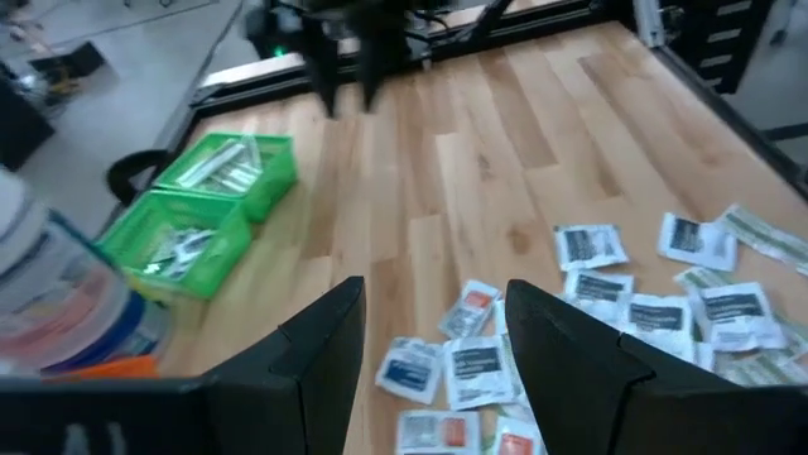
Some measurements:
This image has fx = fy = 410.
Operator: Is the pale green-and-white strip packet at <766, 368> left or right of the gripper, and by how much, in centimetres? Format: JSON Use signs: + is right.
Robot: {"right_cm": 23.8}
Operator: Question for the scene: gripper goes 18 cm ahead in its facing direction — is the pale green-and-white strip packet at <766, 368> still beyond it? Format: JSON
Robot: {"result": false}
